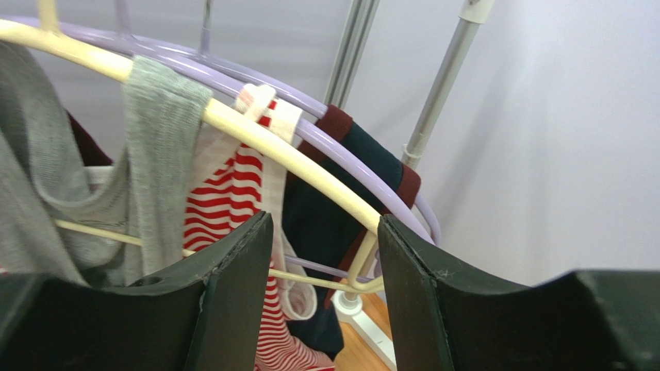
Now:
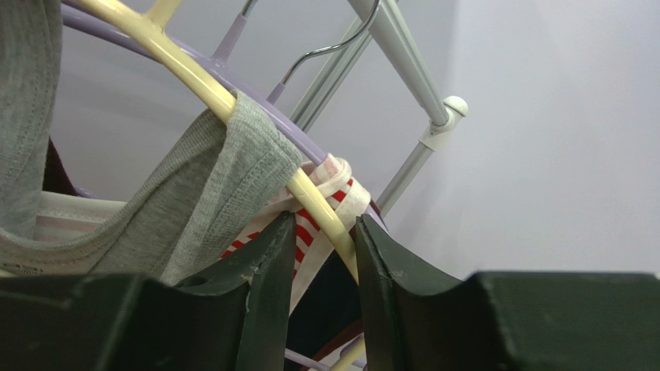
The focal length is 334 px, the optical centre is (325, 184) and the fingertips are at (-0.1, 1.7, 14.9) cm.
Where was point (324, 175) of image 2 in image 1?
[243, 106]
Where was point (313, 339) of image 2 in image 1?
[331, 248]
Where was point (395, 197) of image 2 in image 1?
[446, 87]
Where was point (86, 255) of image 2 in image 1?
[107, 205]
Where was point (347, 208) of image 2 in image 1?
[277, 131]
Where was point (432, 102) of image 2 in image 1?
out of view
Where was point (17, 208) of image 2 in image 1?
[73, 185]
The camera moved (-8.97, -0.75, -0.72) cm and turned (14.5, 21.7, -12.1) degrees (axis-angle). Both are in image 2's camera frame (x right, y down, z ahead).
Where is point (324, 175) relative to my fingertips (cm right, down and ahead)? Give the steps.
In image 1: (243, 106)
Lens distortion: small
Corrected for the turn = (243, 106) rotated by (-14.5, -21.7, 12.1) degrees = (107, 154)
Disparity in x = 107 - 324 = -217 px
Pixels from centre = 107 - 325 = -218 px
Depth = (focal length * move right - pixels from centre * move ahead) / disparity = (334 * (-8.97) - (-218) * (-0.72)) / (-217) = (-2995.98 - 156.96) / (-217) = -3152.94 / (-217) = 14.5 cm
Right of the camera = (x - centre x) * depth / focal length = (324 - 325) * 14.5 / 334 = 0.0 cm
Down from the camera = (y - centre y) * depth / focal length = (175 - 184) * 14.5 / 334 = -0.4 cm
From the fingertips = (right, down, depth) - fingertips = (0.0, -0.4, 14.5) - (-0.1, 1.7, 14.9) = (0.1, -2.1, -0.4) cm
Is that point where the fingertips would close? maybe
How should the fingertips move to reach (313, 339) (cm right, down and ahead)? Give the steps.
In image 1: (331, 248)
Lens distortion: small
Corrected for the turn = (331, 248) rotated by (-14.5, -21.7, 12.1) degrees = (167, 337)
Disparity in x = 167 - 313 = -146 px
Pixels from centre = 167 - 325 = -158 px
Depth = (focal length * move right - pixels from centre * move ahead) / disparity = (334 * (-8.97) - (-158) * (-0.72)) / (-146) = (-2995.98 - 113.76) / (-146) = -3109.74 / (-146) = 21.3 cm
Right of the camera = (x - centre x) * depth / focal length = (313 - 325) * 21.3 / 334 = -0.8 cm
Down from the camera = (y - centre y) * depth / focal length = (339 - 184) * 21.3 / 334 = 9.9 cm
From the fingertips = (right, down, depth) - fingertips = (-0.8, 9.9, 21.3) - (-0.1, 1.7, 14.9) = (-0.7, 8.2, 6.4) cm
Is that point where the fingertips would close? no
